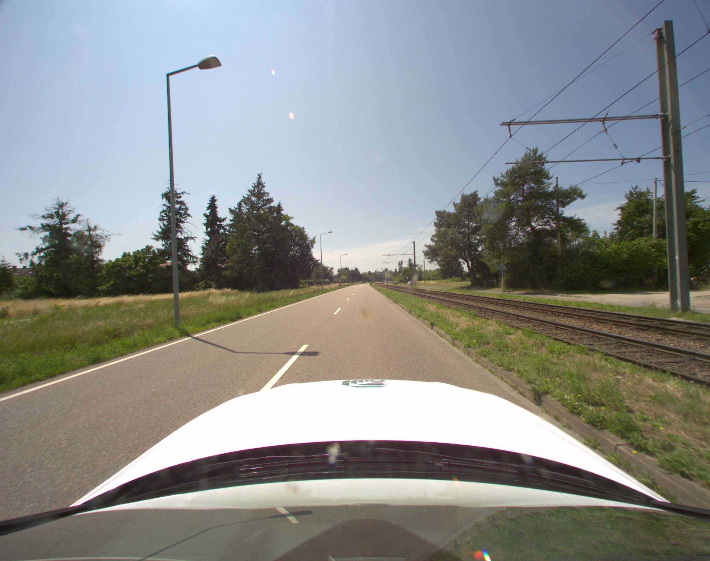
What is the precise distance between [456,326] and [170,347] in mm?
7186

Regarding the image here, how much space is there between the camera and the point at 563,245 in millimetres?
26641

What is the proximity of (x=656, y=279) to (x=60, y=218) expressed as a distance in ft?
290

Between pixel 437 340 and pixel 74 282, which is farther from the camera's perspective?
pixel 74 282

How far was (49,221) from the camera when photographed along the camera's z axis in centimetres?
4863

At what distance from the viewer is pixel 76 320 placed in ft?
25.8

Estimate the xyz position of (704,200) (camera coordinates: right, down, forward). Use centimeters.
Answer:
(3413, -768, 2630)

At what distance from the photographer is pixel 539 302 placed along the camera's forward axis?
16185mm

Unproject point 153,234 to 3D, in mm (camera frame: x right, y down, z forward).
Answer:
(-38822, -8278, 49907)

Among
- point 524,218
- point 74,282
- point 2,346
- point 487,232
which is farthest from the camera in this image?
point 74,282

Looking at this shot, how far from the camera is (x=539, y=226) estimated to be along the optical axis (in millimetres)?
29599

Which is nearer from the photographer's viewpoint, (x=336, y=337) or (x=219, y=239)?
(x=336, y=337)

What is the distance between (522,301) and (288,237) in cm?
5301

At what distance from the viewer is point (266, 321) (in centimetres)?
1013

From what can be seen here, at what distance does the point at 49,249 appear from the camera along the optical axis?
48509mm

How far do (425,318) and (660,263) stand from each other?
96.0 feet

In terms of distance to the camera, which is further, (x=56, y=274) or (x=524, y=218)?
(x=56, y=274)

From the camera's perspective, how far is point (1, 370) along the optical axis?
4200 mm

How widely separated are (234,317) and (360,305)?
24.5 ft

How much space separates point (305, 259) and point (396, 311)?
55219 millimetres

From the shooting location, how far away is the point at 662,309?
33.4 ft

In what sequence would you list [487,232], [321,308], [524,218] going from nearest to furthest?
[321,308] → [524,218] → [487,232]

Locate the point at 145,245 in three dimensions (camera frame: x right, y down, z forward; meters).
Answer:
(-39.96, -6.18, 49.38)
